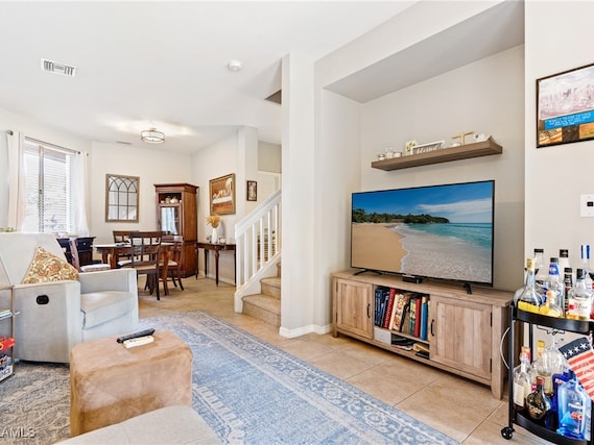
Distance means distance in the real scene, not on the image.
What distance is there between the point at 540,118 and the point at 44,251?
12.4 ft

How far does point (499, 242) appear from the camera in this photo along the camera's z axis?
2.50 metres

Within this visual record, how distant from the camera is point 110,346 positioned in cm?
169

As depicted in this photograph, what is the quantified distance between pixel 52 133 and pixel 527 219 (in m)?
6.66

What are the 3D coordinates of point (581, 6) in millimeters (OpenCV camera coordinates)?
(1526, -1158, 1703)

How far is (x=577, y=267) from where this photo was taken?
1.72 m

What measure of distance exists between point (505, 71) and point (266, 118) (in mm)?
3369

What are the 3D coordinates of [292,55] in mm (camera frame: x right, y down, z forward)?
(-42, -1647, 3138)

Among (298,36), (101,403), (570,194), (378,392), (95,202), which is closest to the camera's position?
(101,403)

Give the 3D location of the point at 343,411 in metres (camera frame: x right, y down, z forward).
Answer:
(0.27, 1.09, 1.84)

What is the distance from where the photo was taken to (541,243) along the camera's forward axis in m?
1.83

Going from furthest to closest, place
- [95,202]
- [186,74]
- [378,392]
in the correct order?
[95,202] > [186,74] > [378,392]

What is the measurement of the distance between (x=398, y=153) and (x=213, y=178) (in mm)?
4412

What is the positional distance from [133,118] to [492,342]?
5.39 metres

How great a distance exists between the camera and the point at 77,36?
2.81 meters

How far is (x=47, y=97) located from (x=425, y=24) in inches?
179

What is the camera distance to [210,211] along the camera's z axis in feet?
21.4

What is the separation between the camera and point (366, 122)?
3481 mm

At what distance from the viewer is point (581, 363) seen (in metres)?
1.39

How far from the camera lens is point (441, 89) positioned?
287 cm

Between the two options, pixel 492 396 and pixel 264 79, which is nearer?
pixel 492 396

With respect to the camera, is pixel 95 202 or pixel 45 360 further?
pixel 95 202

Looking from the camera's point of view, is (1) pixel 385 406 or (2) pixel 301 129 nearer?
(1) pixel 385 406
